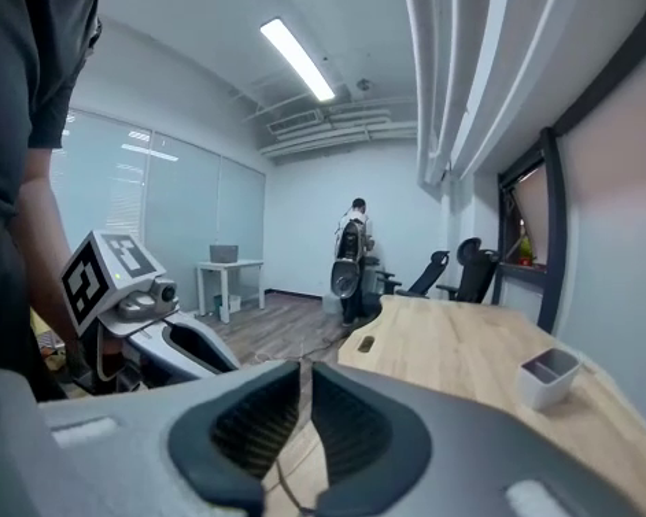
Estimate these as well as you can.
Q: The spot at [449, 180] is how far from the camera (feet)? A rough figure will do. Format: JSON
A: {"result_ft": 8}
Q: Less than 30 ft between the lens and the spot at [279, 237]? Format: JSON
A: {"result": true}
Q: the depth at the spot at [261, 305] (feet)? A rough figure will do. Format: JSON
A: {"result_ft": 11}
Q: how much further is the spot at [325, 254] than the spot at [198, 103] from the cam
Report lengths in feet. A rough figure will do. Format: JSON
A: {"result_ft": 5}
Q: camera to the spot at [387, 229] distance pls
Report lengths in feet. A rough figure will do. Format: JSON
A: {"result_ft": 11}
